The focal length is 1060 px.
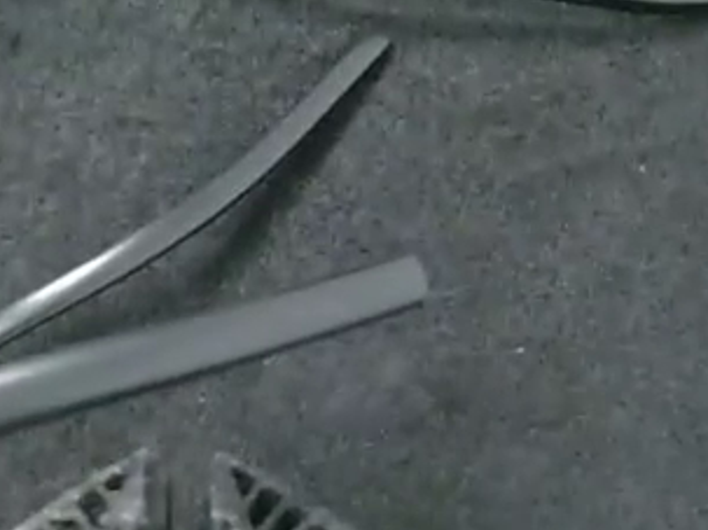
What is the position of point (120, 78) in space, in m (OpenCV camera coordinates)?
(-0.040, -0.032, 0.180)

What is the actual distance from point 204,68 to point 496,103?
51 millimetres

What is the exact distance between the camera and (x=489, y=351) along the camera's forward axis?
173 mm

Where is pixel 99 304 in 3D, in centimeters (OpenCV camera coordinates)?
(-4.0, 0.6, 16.5)

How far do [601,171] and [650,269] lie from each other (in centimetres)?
1.9

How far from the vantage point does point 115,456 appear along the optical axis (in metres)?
0.15

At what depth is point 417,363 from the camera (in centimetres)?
17.1

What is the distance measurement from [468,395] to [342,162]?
4.5 cm

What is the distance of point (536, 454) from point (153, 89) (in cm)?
8.7

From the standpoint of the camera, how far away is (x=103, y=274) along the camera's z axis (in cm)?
16.3

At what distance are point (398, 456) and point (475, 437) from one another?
1.3cm

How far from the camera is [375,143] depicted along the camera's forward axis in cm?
18.3

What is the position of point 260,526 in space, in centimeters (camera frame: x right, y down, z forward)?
(-1.0, 2.9, 11.7)

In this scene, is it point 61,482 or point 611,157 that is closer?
point 61,482

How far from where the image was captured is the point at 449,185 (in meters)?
0.18

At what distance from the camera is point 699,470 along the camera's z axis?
0.17m

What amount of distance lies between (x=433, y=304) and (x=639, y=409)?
0.04 m

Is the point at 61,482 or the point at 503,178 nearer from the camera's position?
the point at 61,482

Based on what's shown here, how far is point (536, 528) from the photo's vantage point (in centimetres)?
16.4

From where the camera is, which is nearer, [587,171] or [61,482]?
[61,482]

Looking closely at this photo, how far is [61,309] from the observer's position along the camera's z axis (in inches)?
6.30
